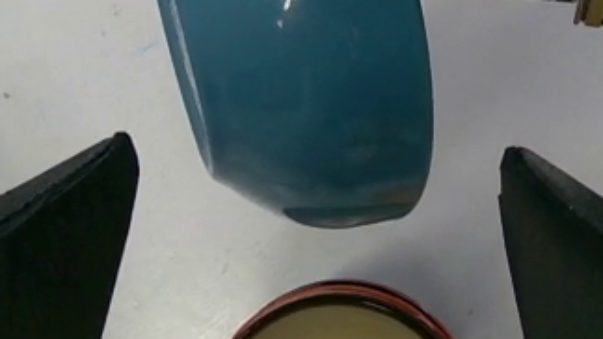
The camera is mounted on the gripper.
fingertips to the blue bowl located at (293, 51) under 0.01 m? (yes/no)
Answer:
No
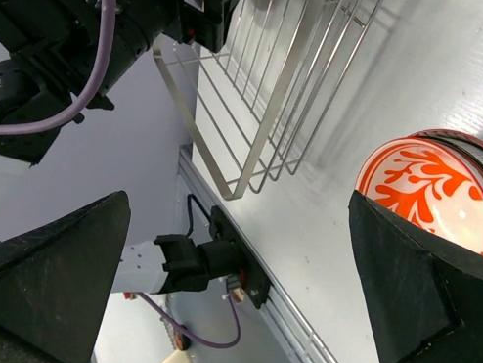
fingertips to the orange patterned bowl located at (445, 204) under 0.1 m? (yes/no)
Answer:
No
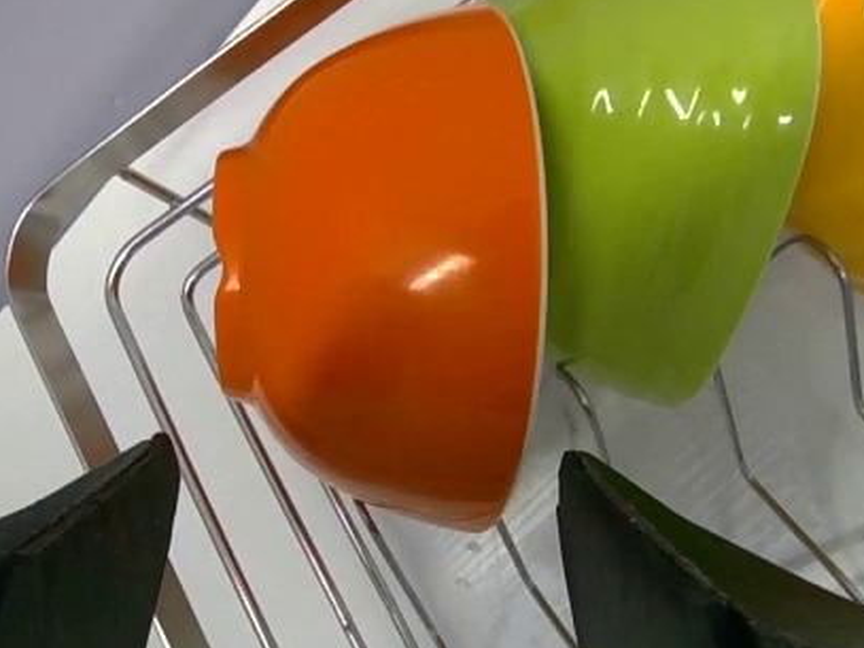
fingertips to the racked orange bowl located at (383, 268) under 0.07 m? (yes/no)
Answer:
Yes
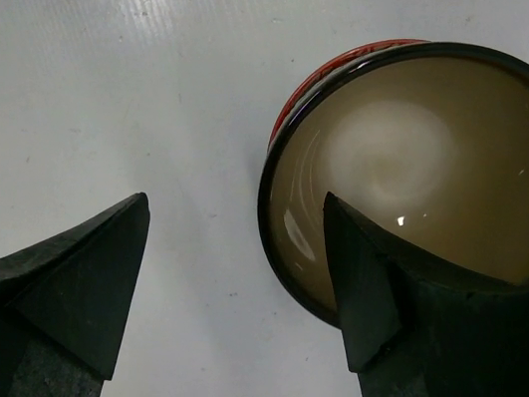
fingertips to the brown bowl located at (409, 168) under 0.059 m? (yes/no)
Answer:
No
